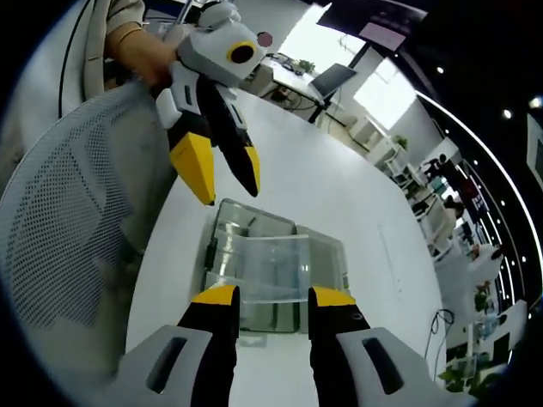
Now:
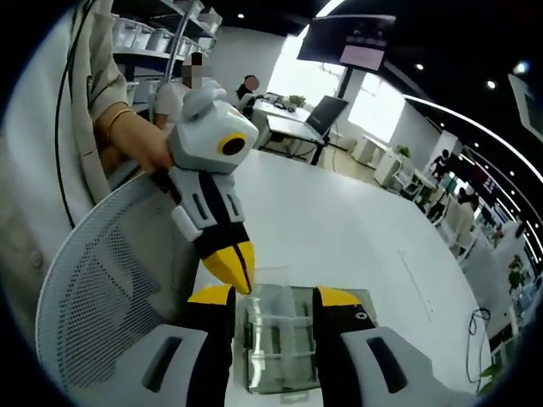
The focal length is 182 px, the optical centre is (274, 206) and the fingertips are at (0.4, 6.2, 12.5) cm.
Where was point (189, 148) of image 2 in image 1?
[198, 46]
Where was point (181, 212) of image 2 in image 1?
[167, 93]
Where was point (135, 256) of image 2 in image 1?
[114, 166]
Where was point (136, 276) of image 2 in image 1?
[111, 190]
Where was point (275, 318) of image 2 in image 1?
[243, 244]
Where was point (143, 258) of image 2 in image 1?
[121, 173]
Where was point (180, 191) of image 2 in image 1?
[174, 78]
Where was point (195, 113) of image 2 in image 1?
[209, 26]
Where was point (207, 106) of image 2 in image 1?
[223, 21]
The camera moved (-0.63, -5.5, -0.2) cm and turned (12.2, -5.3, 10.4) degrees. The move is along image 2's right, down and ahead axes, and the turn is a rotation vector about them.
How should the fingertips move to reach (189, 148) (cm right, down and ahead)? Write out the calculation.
Match in image 1: (198, 46)
Lens distortion: too large to triangulate
Depth by eye ≈ 13.6 cm
Right of the camera ≈ -7.2 cm
Down from the camera ≈ -4.9 cm
From the fingertips = (right, down, depth) − fingertips = (-7.2, -4.9, 13.6) − (0.4, 6.2, 12.5) = (-7.6, -11.1, 1.1) cm
Is that point where the fingertips would close? no
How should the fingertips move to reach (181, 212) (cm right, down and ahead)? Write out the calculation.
Match in image 1: (167, 93)
Lens distortion: too large to triangulate
Depth by eye ≈ 13.7 cm
Right of the camera ≈ -7.7 cm
Down from the camera ≈ 0.5 cm
From the fingertips = (right, down, depth) − fingertips = (-7.7, 0.5, 13.7) − (0.4, 6.2, 12.5) = (-8.1, -5.7, 1.2) cm
Is that point where the fingertips would close? no
